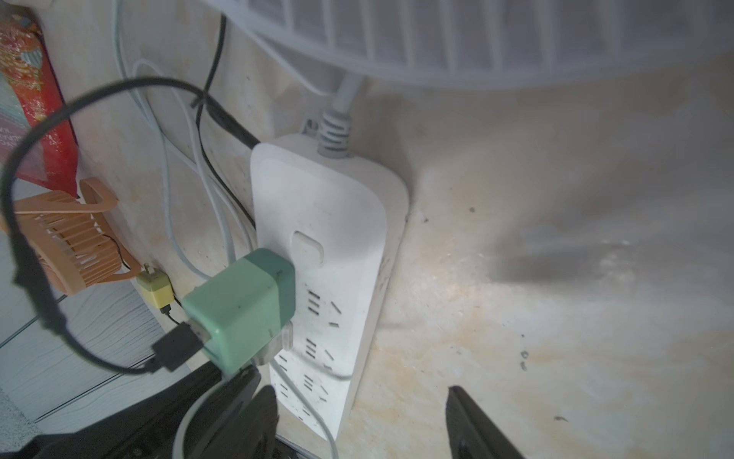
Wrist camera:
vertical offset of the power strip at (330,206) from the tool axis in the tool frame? Move the gripper 53 mm up.
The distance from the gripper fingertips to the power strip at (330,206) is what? My estimate: 64 mm.
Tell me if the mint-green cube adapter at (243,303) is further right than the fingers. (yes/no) No
